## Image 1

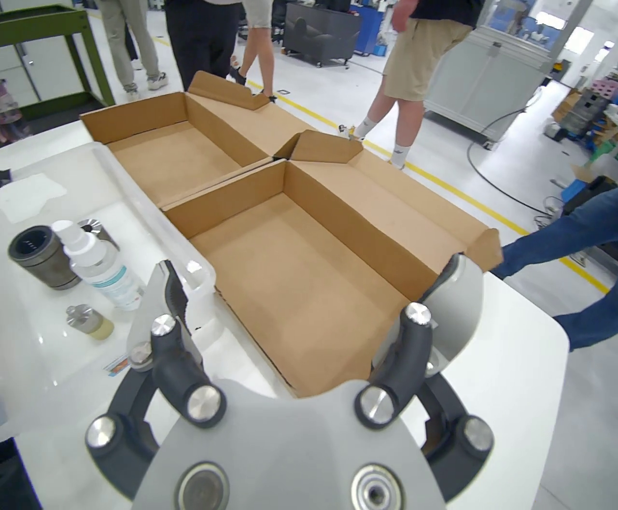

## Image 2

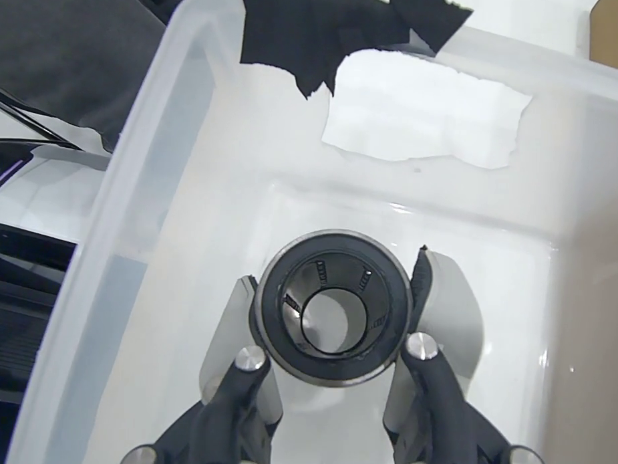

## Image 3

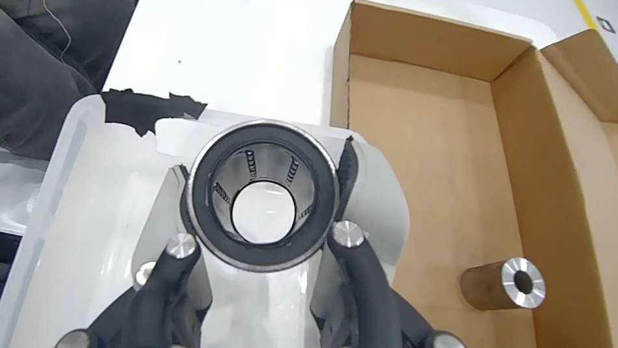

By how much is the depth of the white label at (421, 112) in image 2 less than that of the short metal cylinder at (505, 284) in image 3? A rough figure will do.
111 mm

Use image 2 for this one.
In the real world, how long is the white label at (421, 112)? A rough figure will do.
About 71 mm

